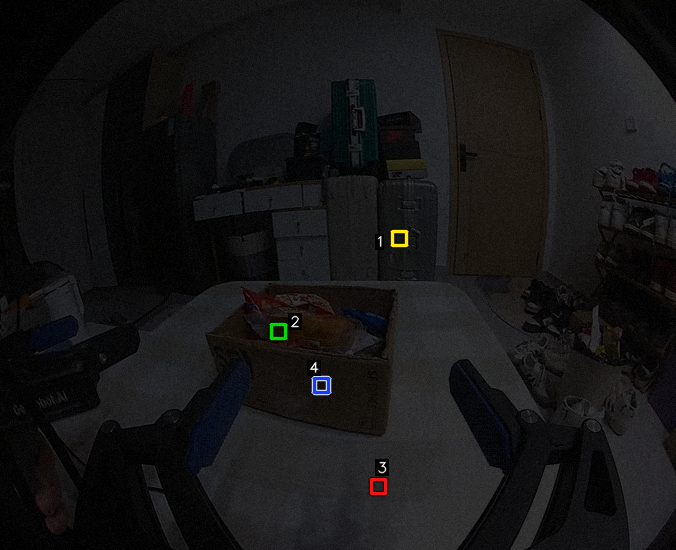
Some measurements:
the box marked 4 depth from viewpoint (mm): 268
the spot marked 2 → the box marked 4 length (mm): 90
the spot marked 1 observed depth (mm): 1680
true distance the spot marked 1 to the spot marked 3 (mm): 1598
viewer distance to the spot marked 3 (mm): 211
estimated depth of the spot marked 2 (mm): 312
